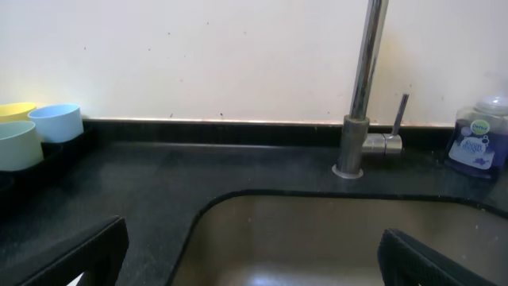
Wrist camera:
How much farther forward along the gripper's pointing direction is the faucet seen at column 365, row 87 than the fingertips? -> Close to 322 millimetres.
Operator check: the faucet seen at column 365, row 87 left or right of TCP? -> Hmm, right.
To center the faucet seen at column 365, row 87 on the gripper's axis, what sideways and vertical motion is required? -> Shift 165 millimetres right and 33 millimetres down.
